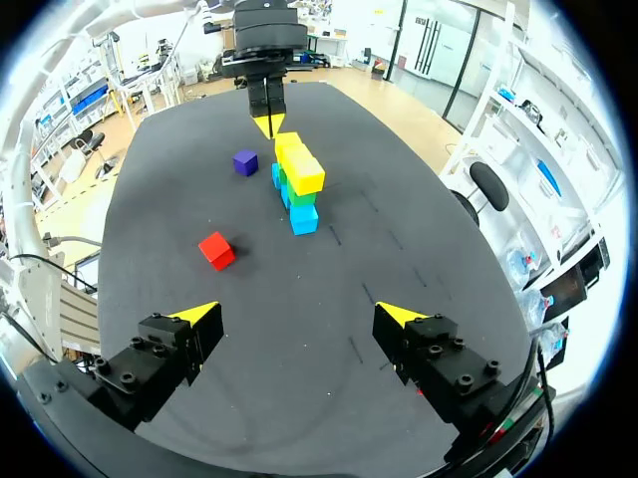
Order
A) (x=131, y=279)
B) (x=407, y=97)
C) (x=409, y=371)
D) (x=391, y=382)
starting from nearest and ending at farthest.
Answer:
(x=409, y=371), (x=391, y=382), (x=131, y=279), (x=407, y=97)

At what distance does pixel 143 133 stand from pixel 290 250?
56.0 centimetres

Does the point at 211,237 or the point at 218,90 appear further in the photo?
the point at 218,90

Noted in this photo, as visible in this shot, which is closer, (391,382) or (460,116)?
(391,382)

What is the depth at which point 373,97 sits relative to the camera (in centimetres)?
247.6

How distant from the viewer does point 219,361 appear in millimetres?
185

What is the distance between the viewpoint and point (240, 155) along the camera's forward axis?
0.320 meters

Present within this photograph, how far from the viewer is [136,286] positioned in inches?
8.45

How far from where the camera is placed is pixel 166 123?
440 millimetres

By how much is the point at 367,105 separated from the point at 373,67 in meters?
2.152

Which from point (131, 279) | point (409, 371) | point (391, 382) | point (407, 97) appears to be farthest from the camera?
point (407, 97)

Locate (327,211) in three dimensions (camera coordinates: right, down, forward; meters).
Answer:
(0.032, -0.030, 0.306)

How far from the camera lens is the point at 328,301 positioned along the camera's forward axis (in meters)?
0.235

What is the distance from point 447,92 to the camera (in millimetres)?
2391

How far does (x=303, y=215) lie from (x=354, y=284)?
4.16 inches

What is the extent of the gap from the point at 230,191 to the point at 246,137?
0.158 meters

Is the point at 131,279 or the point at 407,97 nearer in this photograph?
the point at 131,279

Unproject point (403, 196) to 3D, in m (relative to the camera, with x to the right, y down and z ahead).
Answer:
(0.171, -0.062, 0.339)

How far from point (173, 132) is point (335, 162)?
40.6cm

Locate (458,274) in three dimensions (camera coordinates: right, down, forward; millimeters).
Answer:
(238, 66, 262)

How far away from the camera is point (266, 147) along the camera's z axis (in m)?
0.380

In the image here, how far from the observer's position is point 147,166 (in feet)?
1.122

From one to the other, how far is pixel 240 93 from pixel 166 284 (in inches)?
23.87
